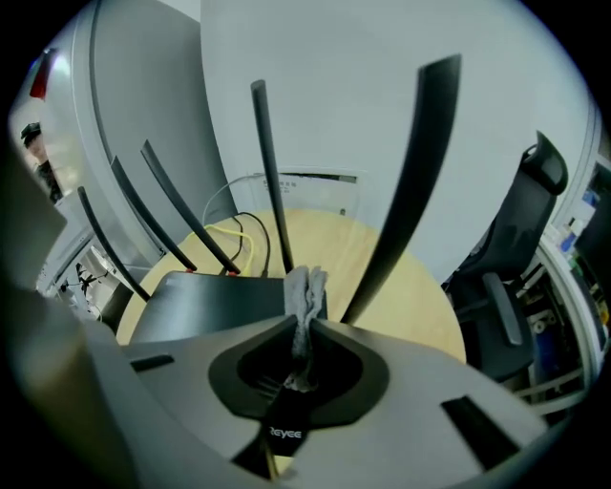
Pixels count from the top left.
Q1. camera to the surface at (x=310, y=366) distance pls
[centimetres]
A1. 9.5 centimetres

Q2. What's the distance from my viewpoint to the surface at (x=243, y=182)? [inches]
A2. 16.9 inches

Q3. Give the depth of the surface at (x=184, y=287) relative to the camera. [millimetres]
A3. 162 millimetres

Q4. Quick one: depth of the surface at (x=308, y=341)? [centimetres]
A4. 9.9 centimetres

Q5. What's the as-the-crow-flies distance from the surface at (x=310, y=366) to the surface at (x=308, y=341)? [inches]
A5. 0.9 inches

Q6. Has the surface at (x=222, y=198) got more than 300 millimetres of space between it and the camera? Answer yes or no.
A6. Yes

